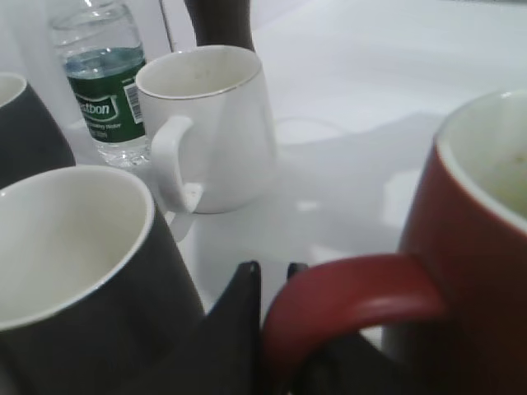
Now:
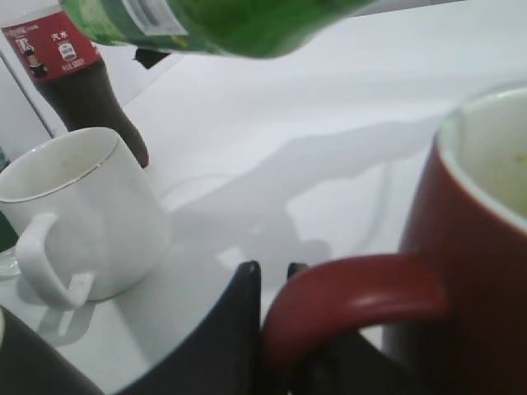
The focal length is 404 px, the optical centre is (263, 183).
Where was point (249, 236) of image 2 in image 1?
[355, 196]
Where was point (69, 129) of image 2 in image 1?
[200, 43]
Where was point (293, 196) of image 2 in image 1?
[408, 170]
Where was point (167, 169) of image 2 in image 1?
[277, 107]
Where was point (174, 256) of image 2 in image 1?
[274, 193]
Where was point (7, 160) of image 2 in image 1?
[144, 58]
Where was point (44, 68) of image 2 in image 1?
out of view
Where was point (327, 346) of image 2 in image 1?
on the gripper
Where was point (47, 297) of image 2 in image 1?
[166, 195]
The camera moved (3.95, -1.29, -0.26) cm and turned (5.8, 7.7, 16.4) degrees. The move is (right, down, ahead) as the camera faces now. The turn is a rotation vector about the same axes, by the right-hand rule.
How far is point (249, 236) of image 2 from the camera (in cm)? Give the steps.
Match in image 1: (355, 196)
Lens distortion: small
Corrected for the turn = (355, 196) rotated by (-5.8, -7.7, -16.4) degrees = (306, 217)
Parallax in x = 306 − 249 = 57 px
Pixels from centre = 306 − 263 = 43 px
Depth = (focal length × move right − pixels from centre × move ahead) / parallax = (404 × 3.95 − 43 × (-0.26)) / 57 = (1595.8 − (-11.18)) / 57 = 1606.98 / 57 = 28.2 cm
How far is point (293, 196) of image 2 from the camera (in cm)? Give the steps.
Match in image 1: (408, 170)
Lens distortion: small
Corrected for the turn = (408, 170) rotated by (-5.8, -7.7, -16.4) degrees = (346, 179)
Parallax in x = 346 − 293 = 53 px
Pixels from centre = 346 − 263 = 83 px
Depth = (focal length × move right − pixels from centre × move ahead) / parallax = (404 × 3.95 − 83 × (-0.26)) / 53 = (1595.8 − (-21.58)) / 53 = 1617.38 / 53 = 30.5 cm
